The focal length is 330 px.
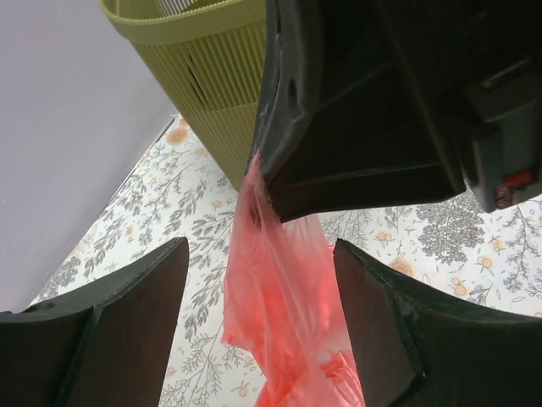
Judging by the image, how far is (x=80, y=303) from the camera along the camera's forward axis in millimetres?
77

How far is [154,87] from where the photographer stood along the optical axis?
1.977 feet

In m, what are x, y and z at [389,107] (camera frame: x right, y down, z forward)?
(0.032, -0.026, 0.086)

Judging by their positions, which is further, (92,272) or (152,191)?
(152,191)

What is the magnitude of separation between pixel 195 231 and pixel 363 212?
0.805 ft

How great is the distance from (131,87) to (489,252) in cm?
58.3

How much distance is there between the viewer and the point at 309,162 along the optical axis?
0.102 meters

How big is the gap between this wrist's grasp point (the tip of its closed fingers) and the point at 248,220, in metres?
0.027

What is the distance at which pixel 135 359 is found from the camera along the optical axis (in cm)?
9.1

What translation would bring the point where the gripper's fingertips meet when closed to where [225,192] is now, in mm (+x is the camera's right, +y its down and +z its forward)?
(-59, -41, 373)

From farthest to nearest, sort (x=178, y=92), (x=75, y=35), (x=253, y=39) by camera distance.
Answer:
(x=75, y=35) → (x=178, y=92) → (x=253, y=39)

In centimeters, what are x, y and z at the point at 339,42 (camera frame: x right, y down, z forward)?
(1.5, -3.3, 6.6)

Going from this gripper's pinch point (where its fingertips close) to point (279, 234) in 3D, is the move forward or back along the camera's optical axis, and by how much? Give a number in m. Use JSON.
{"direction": "back", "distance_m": 0.019}

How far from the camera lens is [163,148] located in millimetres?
600

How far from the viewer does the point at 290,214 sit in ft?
0.416

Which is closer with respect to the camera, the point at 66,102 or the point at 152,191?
the point at 66,102

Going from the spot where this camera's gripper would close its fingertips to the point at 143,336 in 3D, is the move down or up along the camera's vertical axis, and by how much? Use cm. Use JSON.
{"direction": "down", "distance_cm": 2.0}

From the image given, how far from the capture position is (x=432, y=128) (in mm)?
75

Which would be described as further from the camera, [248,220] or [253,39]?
[253,39]

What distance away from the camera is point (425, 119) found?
0.240 feet

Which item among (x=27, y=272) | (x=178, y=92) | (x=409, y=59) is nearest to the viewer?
(x=409, y=59)

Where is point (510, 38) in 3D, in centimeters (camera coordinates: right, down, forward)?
(4.7, -3.2, 6.2)

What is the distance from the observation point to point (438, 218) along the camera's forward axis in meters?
0.428

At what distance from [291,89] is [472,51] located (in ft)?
0.118

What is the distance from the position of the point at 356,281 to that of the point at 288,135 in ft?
0.206

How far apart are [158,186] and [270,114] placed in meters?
0.499

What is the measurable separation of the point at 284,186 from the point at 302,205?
0.049 feet
